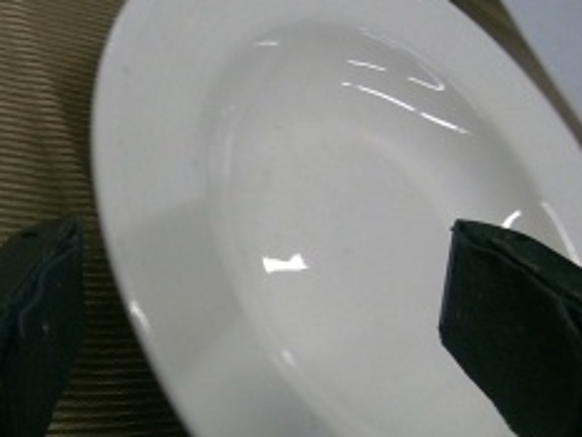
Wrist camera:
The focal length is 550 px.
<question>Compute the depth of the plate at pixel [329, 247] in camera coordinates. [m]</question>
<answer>0.181 m</answer>
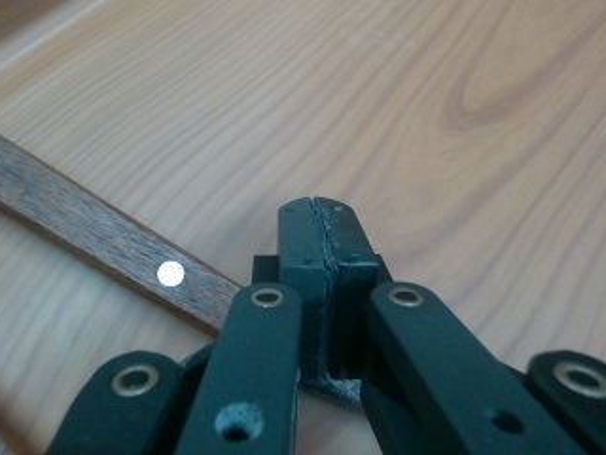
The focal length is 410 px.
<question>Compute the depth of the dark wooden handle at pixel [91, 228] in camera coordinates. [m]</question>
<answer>0.099 m</answer>
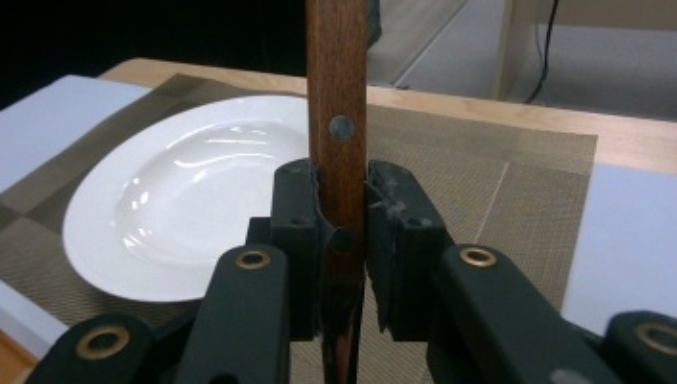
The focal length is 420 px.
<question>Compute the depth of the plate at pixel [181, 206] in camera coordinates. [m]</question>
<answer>0.315 m</answer>
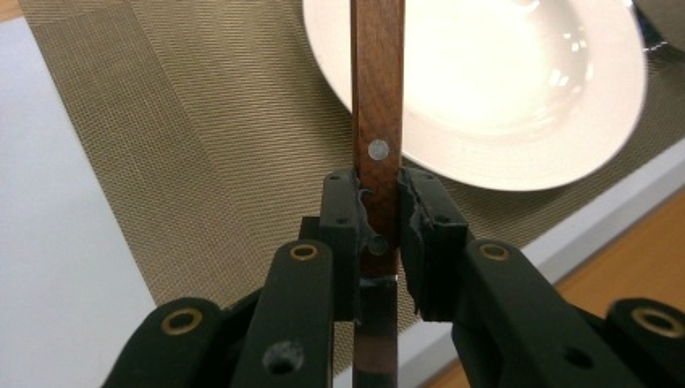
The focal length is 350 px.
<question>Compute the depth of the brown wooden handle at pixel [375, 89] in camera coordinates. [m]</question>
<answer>0.090 m</answer>
